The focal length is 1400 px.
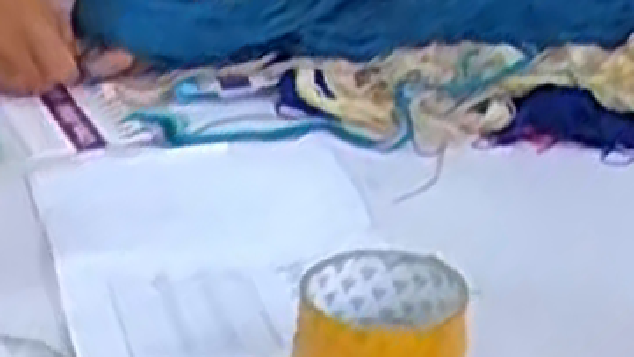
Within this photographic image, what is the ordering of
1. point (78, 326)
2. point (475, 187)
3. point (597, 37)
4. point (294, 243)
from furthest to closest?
point (597, 37) > point (475, 187) > point (294, 243) > point (78, 326)

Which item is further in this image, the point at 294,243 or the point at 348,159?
the point at 348,159

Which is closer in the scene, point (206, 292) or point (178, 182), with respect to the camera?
point (206, 292)

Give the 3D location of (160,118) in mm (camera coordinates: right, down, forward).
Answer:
(-118, -45, 1067)

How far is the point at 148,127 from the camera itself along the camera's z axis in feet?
3.393

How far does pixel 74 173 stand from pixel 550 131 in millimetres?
349

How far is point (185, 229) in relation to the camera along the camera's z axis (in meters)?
0.888

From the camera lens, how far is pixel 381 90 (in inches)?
43.20

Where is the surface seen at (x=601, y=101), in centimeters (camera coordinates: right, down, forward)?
(21.5, -5.8, 105.4)

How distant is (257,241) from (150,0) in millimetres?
305

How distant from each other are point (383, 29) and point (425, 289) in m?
0.458

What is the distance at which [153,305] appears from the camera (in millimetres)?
806

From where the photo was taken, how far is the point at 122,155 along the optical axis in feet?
3.291

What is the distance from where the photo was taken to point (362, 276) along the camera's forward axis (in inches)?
28.33

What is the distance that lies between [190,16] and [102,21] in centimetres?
6.9

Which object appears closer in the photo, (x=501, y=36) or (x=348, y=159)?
(x=348, y=159)

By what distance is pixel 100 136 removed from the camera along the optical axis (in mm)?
1035

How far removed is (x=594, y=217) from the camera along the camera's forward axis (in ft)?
3.264

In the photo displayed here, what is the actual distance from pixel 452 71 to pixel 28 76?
0.323 m

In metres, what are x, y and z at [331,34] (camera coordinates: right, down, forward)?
(0.011, -0.116, 1.138)

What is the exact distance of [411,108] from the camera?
3.377 ft

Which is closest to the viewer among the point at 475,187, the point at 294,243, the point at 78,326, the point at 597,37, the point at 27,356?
the point at 27,356

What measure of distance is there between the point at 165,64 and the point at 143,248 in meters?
0.273
